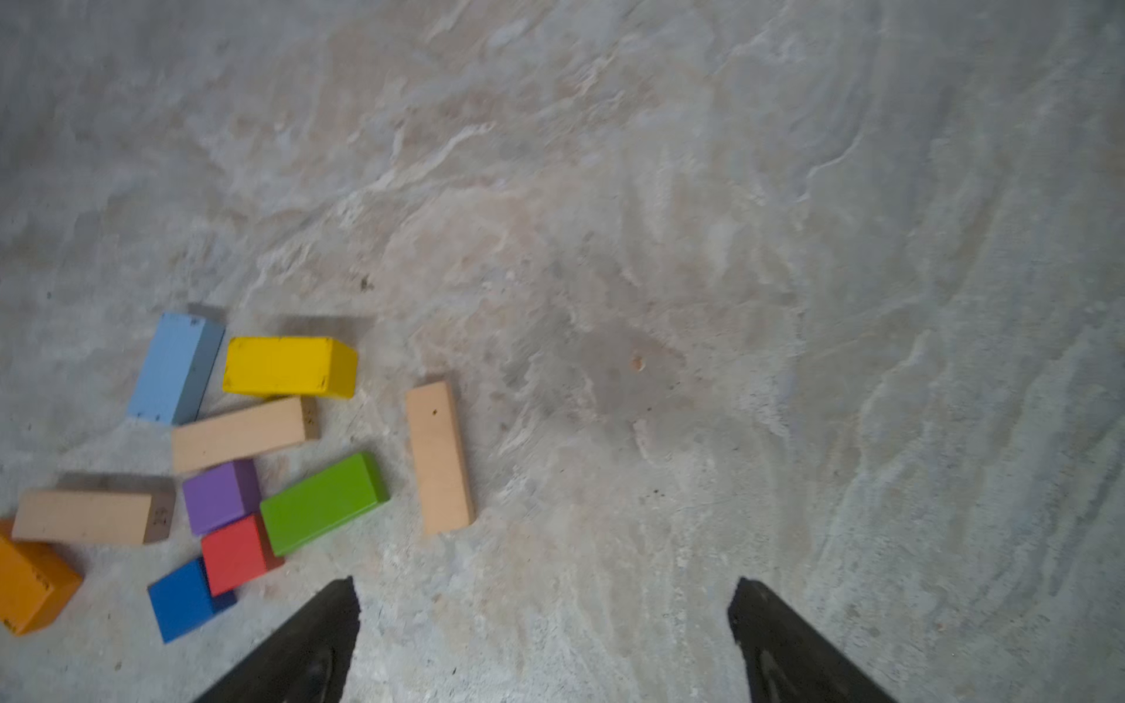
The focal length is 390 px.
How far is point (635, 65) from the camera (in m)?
0.273
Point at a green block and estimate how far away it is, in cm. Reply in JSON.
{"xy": [334, 496], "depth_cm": 21.3}
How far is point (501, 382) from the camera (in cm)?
23.7
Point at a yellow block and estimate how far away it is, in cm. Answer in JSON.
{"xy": [271, 364], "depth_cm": 21.3}
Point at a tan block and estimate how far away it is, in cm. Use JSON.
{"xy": [263, 428], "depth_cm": 22.2}
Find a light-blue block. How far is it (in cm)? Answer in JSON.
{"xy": [166, 401], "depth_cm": 22.5}
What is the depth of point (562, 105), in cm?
26.9
